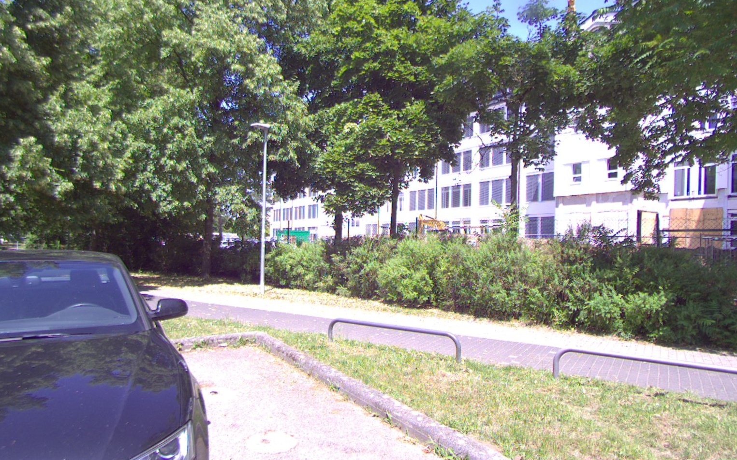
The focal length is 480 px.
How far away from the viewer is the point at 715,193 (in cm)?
3668

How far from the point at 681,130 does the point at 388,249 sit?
6853 millimetres

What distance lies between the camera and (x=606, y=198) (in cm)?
3990

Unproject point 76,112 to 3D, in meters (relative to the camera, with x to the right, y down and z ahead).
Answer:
(-6.56, -2.53, 10.42)

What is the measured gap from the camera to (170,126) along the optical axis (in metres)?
15.2

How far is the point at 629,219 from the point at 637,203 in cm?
165

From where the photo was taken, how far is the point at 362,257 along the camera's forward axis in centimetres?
1250

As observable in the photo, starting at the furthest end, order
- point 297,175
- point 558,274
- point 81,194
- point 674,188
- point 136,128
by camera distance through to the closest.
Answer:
point 674,188
point 297,175
point 136,128
point 81,194
point 558,274

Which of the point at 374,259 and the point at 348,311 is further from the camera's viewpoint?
the point at 374,259

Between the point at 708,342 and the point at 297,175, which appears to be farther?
the point at 297,175

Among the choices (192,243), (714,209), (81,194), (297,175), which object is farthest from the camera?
(714,209)

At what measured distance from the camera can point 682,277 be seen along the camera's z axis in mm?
8316

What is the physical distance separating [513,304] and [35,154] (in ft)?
32.4

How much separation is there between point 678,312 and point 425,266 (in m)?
4.89

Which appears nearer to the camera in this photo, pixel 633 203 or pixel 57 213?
pixel 57 213

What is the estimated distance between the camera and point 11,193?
364 inches

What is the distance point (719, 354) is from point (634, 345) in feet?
3.45

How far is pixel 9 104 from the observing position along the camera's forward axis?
31.3 ft

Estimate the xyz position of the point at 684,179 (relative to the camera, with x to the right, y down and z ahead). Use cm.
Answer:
(2439, -375, 3841)

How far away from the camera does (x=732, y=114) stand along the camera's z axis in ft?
26.9

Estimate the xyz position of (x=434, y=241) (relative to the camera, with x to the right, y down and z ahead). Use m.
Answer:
(1.63, 0.28, 11.85)

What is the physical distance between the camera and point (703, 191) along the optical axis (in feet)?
123

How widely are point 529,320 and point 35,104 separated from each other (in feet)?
35.9
